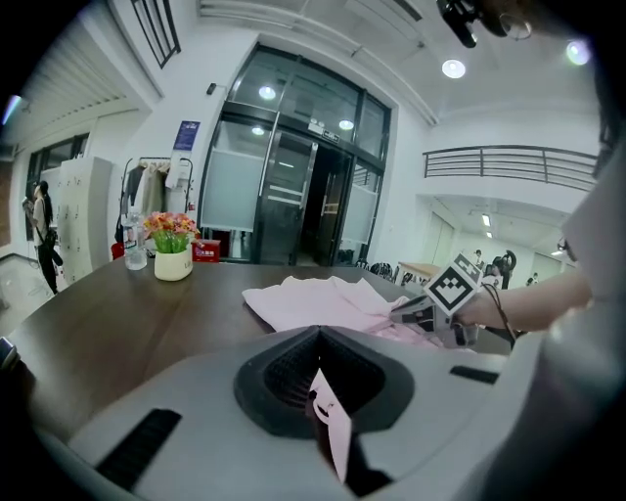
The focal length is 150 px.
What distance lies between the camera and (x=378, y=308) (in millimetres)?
380

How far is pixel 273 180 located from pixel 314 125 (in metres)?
1.268

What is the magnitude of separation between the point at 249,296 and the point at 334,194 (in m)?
3.109

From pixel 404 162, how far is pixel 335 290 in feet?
13.131

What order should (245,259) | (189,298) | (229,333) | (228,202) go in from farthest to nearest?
1. (245,259)
2. (228,202)
3. (189,298)
4. (229,333)

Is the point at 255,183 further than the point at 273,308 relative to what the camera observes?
Yes

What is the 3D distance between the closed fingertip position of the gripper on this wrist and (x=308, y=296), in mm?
309

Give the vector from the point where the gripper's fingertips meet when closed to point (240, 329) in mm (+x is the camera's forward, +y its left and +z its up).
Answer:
(130, 149, -90)

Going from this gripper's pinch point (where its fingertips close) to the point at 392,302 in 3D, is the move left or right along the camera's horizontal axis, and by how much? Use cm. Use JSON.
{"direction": "right", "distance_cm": 25.8}

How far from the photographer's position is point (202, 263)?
1.571ft

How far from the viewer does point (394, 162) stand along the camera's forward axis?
285.9cm

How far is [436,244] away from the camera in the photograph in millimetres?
4697

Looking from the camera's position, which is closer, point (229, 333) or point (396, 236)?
point (229, 333)

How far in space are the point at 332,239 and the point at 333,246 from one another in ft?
0.499

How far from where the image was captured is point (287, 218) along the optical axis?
2.540 metres

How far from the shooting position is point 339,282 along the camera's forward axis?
542 millimetres

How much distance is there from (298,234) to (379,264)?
180.2cm

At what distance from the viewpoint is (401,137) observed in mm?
2760

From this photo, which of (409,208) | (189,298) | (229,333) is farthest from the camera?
(409,208)

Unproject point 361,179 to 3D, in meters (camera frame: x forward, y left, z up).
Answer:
(3.064, -1.026, 1.655)

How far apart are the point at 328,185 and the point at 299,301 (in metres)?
3.089

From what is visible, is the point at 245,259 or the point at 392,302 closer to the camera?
the point at 392,302

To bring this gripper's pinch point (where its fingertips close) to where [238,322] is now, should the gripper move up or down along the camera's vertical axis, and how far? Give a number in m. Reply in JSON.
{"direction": "down", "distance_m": 0.084}

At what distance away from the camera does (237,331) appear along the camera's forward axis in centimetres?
23.3

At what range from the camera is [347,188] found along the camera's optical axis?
2839 millimetres

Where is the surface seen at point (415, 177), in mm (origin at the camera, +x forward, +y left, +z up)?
(3240, -2627, 1994)

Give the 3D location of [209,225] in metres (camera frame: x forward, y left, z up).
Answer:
(2.082, 1.722, 0.442)
